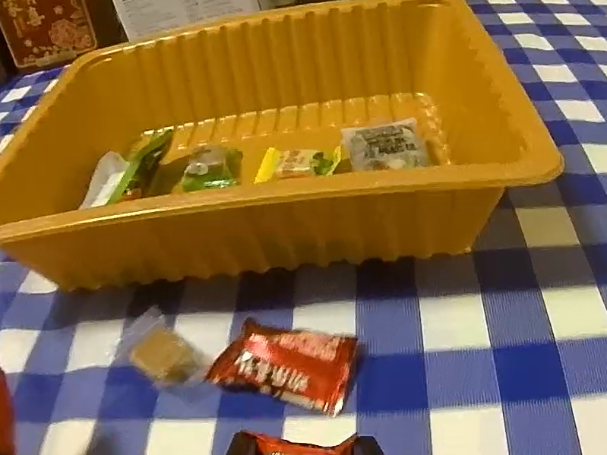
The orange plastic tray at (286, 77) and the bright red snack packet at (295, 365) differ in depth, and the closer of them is the bright red snack packet.
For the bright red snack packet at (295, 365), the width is 2.7 cm.
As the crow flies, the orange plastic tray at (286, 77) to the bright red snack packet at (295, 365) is 22.5 cm.
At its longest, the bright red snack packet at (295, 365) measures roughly 5.0 cm.
